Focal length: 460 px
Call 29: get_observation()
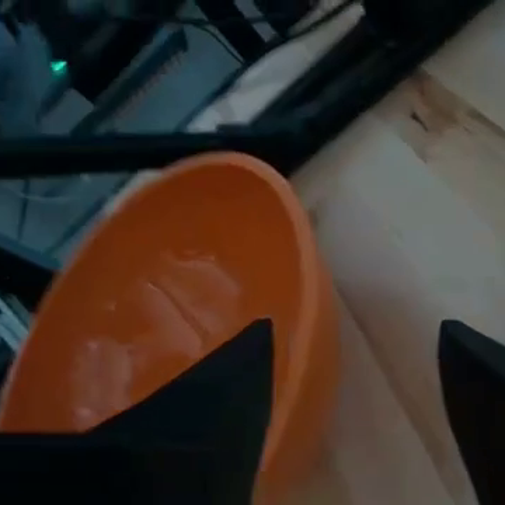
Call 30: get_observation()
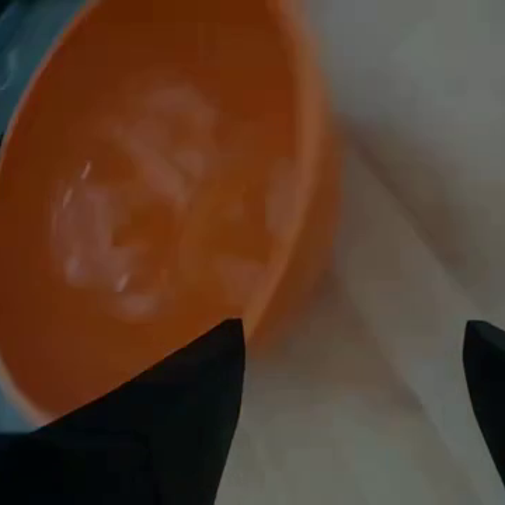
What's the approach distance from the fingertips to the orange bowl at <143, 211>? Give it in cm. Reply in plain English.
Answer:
13.7 centimeters forward.
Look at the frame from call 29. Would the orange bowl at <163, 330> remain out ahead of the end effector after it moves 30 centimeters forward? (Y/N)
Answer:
N.
